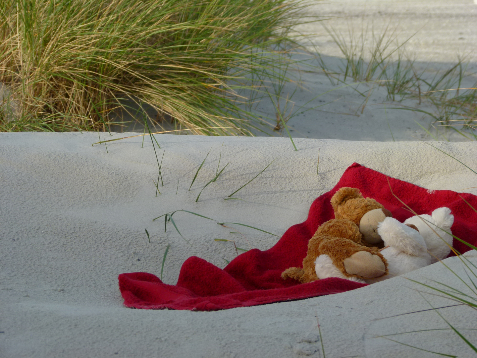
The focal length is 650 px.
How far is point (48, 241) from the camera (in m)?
1.089
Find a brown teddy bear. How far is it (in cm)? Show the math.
Position in the image: (343, 243)
Opposite edges: (311, 281), (371, 199)
Apparent size = √((371 − 311)² + (281 − 199)²) = 102 px
Actual size ≈ 16.1 cm
Distance from the camera = focal length × actual size ÷ apparent size = 650 × 16.1 ÷ 102 = 102.6 cm
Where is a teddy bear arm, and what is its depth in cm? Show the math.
Position in the image: (354, 258)
Opposite edges: (320, 244), (386, 271)
Apparent size = √((386 − 320)² + (271 − 244)²) = 71 px
Actual size ≈ 10.8 cm
Distance from the camera = focal length × actual size ÷ apparent size = 650 × 10.8 ÷ 71 = 98.9 cm
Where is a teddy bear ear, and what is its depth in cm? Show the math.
Position in the image: (344, 196)
Opposite edges: (331, 202), (358, 189)
Apparent size = √((358 − 331)² + (202 − 189)²) = 30 px
Actual size ≈ 5.3 cm
Distance from the camera = focal length × actual size ÷ apparent size = 650 × 5.3 ÷ 30 = 114.8 cm
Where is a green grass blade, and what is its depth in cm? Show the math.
Position in the image: (181, 210)
Opposite edges: (154, 217), (214, 220)
Apparent size = √((214 − 154)² + (220 − 217)²) = 60 px
Actual size ≈ 11.2 cm
Distance from the camera = focal length × actual size ÷ apparent size = 650 × 11.2 ÷ 60 = 121.3 cm
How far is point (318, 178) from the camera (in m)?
1.335
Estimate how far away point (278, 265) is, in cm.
113.3
